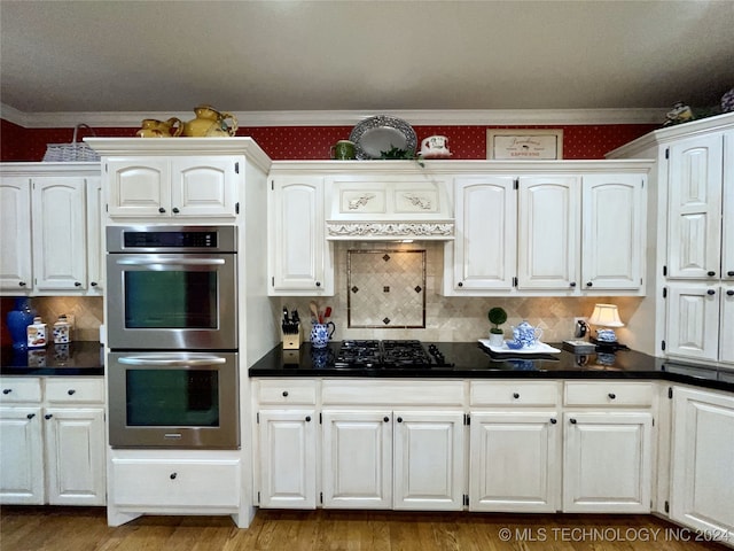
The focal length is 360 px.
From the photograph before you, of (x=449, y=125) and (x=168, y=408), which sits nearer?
(x=168, y=408)

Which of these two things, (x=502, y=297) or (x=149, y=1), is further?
(x=502, y=297)

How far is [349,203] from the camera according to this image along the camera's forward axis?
7.81ft

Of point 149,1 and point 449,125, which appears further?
point 449,125

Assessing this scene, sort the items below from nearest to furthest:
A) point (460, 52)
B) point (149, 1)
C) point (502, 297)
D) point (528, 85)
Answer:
1. point (149, 1)
2. point (460, 52)
3. point (528, 85)
4. point (502, 297)

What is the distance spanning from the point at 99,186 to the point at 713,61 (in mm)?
3935

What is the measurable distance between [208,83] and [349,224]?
4.31ft

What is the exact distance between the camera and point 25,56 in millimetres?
2043

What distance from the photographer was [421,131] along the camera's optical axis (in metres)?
2.78

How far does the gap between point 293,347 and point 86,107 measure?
2.39 metres

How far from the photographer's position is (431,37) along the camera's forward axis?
1.85m

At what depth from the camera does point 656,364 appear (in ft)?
7.13

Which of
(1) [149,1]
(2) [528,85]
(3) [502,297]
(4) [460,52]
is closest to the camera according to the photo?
(1) [149,1]

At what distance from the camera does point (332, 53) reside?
6.53 feet

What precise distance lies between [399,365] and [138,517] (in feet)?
6.07

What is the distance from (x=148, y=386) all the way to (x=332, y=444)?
1124 millimetres

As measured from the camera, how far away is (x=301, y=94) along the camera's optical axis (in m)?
2.46

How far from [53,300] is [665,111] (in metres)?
4.91

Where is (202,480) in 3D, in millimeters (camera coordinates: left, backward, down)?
(953, -2059, 1186)

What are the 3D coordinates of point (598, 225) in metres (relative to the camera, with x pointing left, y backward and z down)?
(-1.57, -2.41, -0.34)

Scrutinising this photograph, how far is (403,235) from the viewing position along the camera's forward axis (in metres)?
2.26

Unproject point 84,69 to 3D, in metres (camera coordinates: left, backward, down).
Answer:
(1.72, -2.16, -1.25)

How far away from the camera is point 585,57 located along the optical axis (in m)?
2.02
